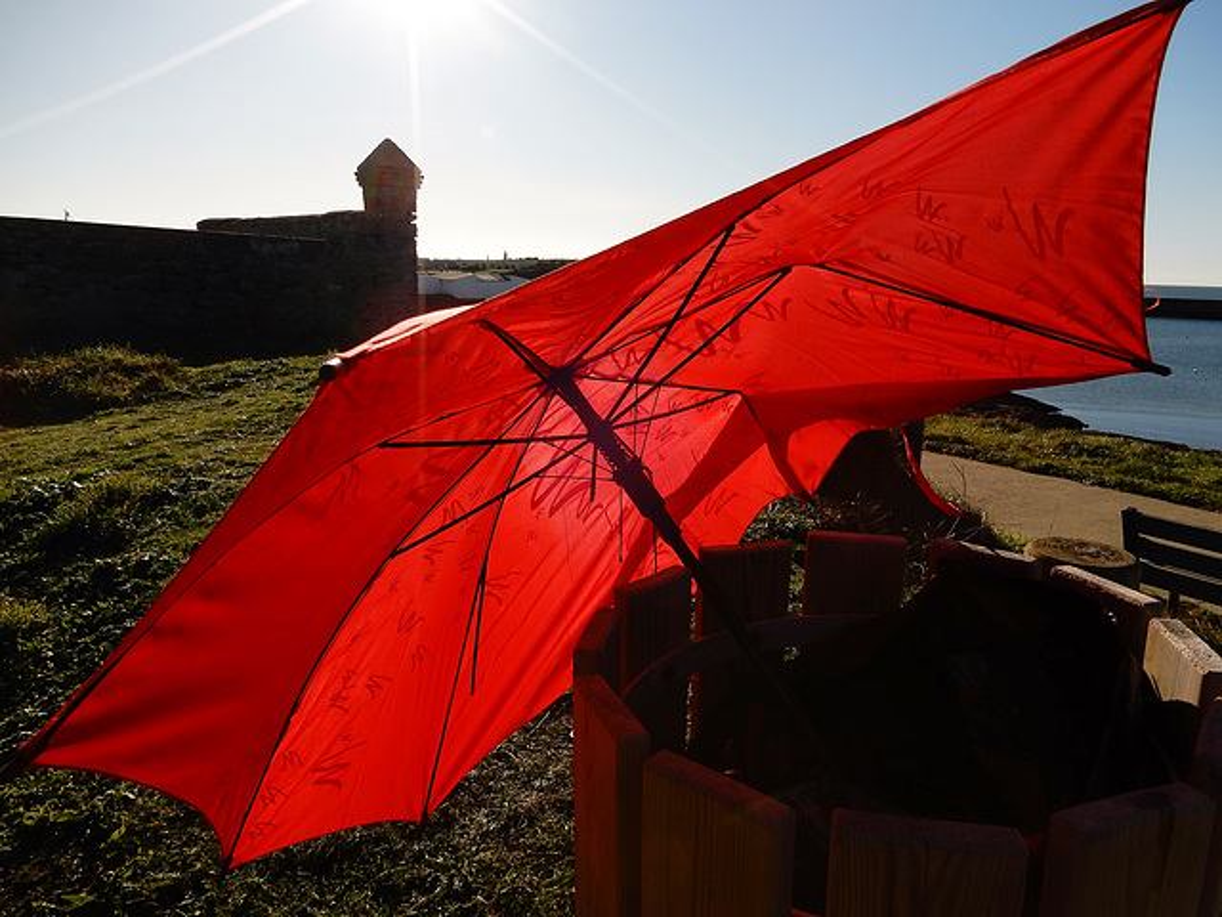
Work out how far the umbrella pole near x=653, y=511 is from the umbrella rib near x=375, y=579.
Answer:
About 28.6 cm.
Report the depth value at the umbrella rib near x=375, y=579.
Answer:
About 88.3 cm.
